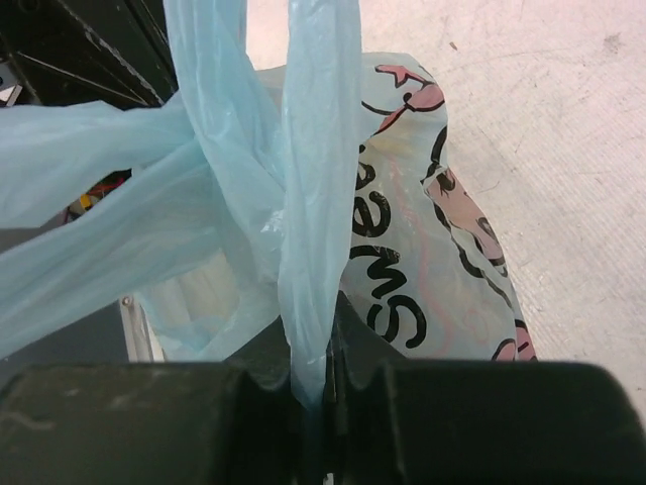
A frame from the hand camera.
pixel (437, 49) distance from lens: 39.0cm
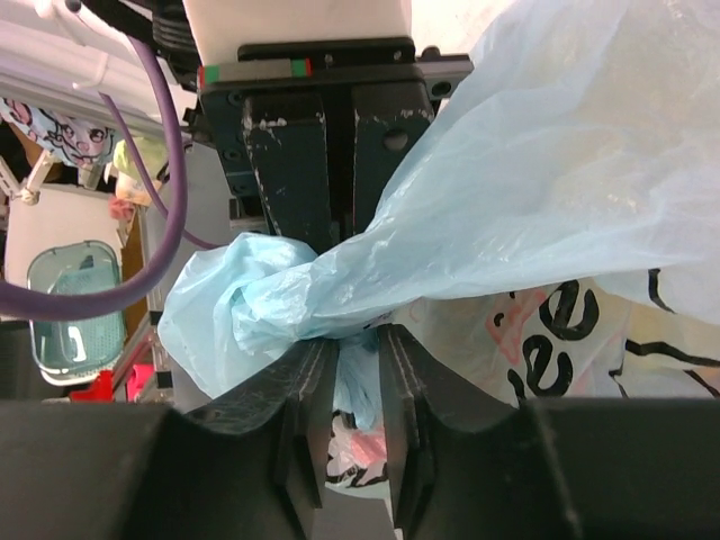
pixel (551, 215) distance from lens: 11.5cm
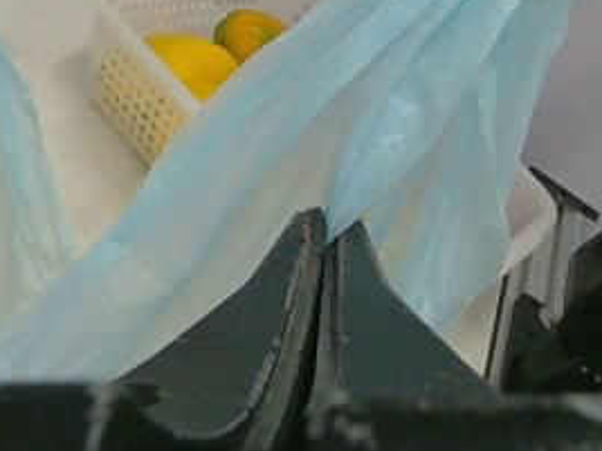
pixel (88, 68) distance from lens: 70.8cm
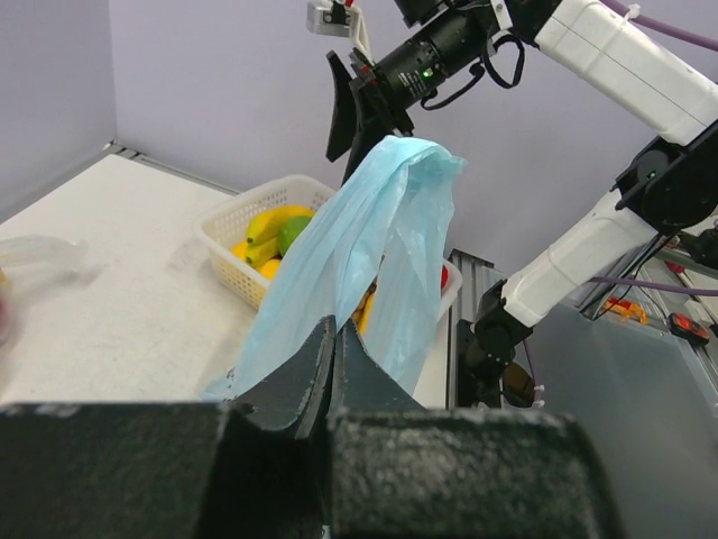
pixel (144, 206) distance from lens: 76.0cm
